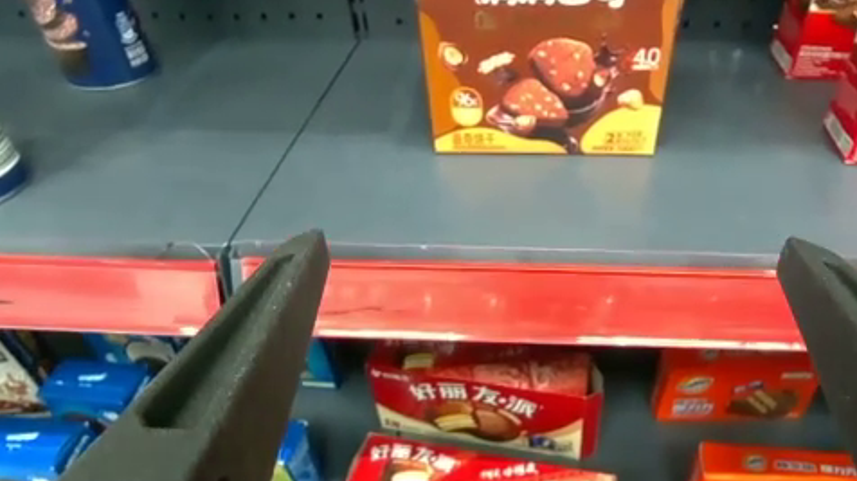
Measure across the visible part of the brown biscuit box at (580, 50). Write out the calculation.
Real size ~ 13.3 cm
Endpoints: (423, 50), (672, 50)
Size in pixels = 672 - 423 = 249 px
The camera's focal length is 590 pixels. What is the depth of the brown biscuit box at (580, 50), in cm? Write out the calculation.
Distance from the camera = focal length * real size / size in pixels = 590 * 13.3 / 249 = 31.5 cm
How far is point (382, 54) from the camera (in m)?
0.476
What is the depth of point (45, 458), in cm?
51.8
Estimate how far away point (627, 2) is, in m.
0.297
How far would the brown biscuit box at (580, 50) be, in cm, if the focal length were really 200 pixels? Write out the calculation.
Distance from the camera = focal length * real size / size in pixels = 200 * 13.3 / 249 = 10.7 cm
